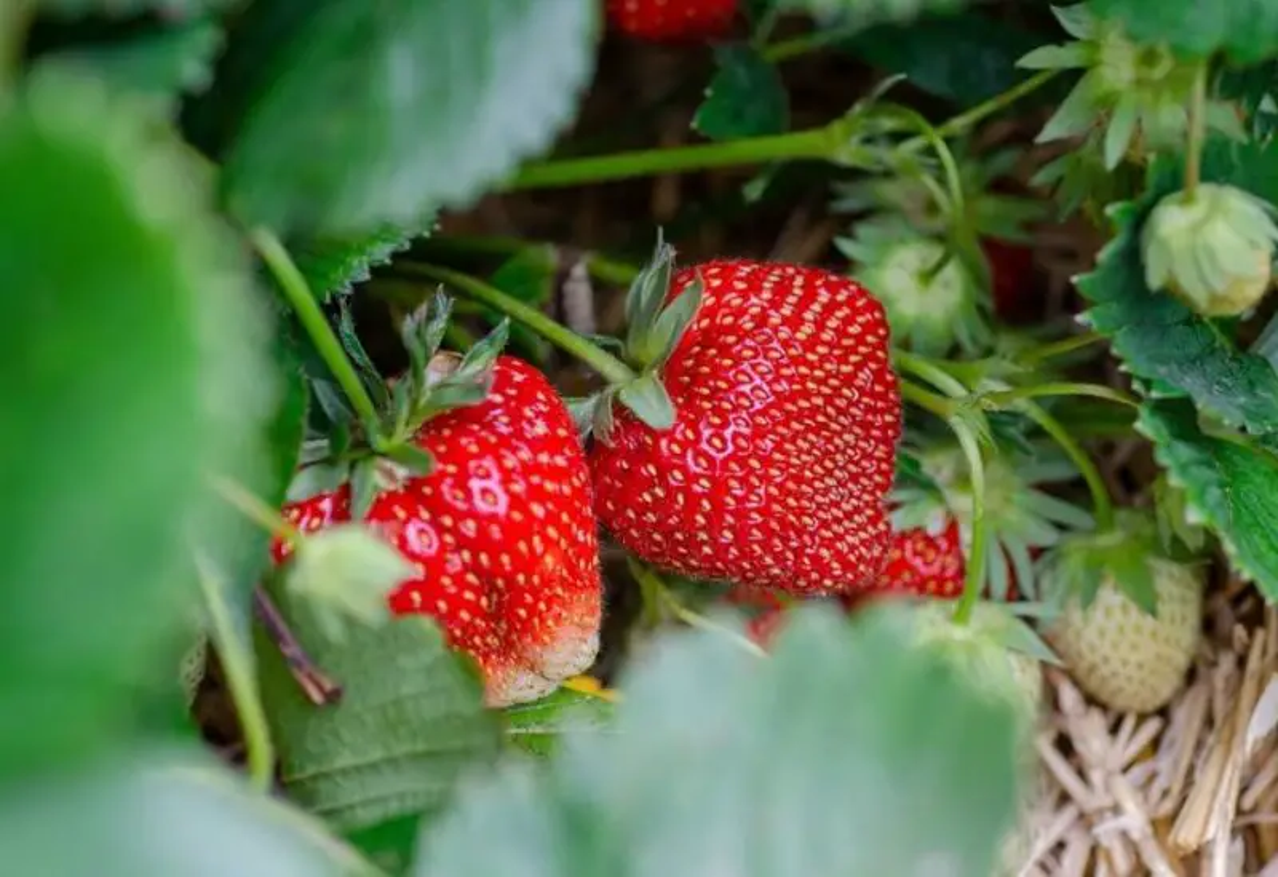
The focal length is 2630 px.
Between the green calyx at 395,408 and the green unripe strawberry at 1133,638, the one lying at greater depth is the green unripe strawberry.
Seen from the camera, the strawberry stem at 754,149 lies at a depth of 14.9 inches.
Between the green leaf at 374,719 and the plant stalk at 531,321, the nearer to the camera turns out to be the green leaf.
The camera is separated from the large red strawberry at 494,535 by 12.5 inches.
